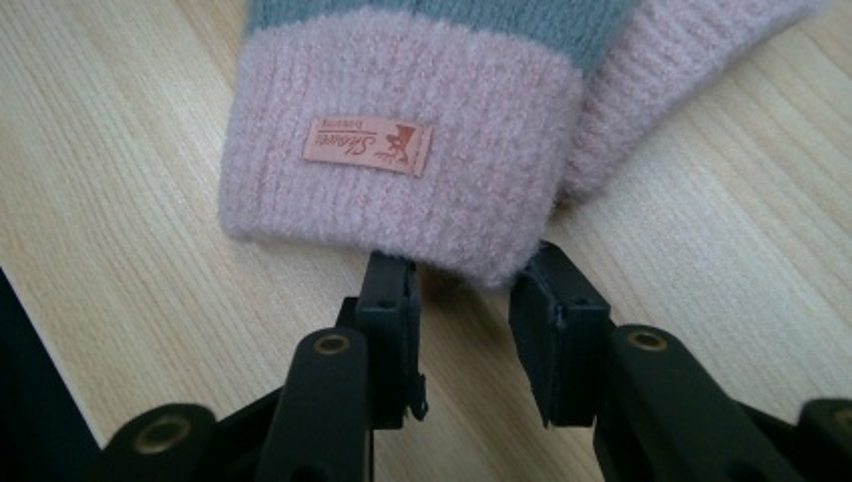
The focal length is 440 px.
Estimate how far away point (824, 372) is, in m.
0.103
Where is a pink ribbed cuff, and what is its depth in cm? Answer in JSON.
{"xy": [402, 191], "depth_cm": 9.6}
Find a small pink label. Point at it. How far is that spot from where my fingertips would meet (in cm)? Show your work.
Where the fingertips would meet: pixel (459, 266), depth ≈ 11.2 cm
Small pink label: pixel (368, 145), depth ≈ 9.7 cm
Forward = object depth − fingertip depth = 9.7 − 11.2 = -1.5 cm
Right of the fingertips ≈ -2.1 cm
Down from the fingertips ≈ -2.8 cm
Total distance = √(forward² + right² + down²) = √((-1.5)² + (-2.1)² + (-2.8)²) = 3.8 cm
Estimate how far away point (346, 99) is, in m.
0.100
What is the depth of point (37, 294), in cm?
12.2
